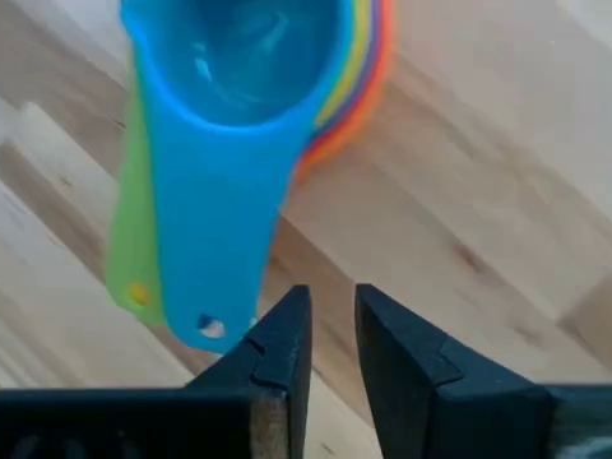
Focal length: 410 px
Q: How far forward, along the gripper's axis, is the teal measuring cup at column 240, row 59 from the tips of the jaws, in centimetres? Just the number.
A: 4.9
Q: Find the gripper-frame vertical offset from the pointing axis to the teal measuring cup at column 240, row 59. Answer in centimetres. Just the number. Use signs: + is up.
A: 6.1
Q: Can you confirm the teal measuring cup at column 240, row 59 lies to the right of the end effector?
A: no
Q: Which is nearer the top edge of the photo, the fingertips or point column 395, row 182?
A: point column 395, row 182
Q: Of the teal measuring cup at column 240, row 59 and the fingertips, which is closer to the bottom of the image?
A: the fingertips
